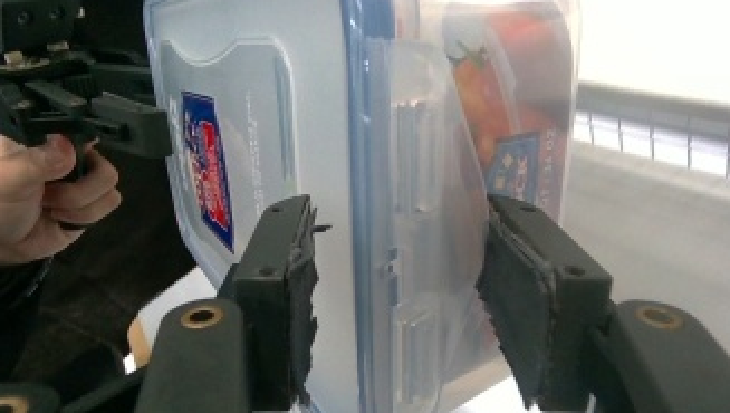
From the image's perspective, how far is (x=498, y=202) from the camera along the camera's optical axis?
0.11 m

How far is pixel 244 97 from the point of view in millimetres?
169

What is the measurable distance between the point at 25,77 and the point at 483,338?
0.26 metres

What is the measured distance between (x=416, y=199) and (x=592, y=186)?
13.32 inches

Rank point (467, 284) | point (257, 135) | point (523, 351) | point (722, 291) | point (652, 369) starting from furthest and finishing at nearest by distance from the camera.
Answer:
point (722, 291)
point (257, 135)
point (467, 284)
point (523, 351)
point (652, 369)

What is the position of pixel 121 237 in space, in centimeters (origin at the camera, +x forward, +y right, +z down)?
(123.8, -62.7, 8.1)

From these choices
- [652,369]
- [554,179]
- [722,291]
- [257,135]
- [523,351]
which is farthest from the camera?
[722,291]

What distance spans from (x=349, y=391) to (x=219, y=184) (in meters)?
0.12

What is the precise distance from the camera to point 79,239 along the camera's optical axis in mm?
1177

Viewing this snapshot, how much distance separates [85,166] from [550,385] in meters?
0.31

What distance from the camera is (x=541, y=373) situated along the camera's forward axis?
0.258 feet

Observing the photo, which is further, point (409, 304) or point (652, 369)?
point (409, 304)

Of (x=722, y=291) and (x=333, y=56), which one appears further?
(x=722, y=291)

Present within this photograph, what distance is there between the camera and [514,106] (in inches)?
4.60

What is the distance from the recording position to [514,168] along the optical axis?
12.9cm

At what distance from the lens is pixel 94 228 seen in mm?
1193

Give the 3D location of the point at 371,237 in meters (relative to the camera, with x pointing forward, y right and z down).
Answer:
(0.093, 0.001, 0.006)

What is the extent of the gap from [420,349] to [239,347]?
0.201ft

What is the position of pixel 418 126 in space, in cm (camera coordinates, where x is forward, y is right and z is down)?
(9.0, 1.0, -1.5)

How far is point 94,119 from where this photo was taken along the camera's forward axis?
232 mm

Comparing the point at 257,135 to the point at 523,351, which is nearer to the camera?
the point at 523,351

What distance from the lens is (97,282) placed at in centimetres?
122.3

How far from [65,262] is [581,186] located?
3.945ft
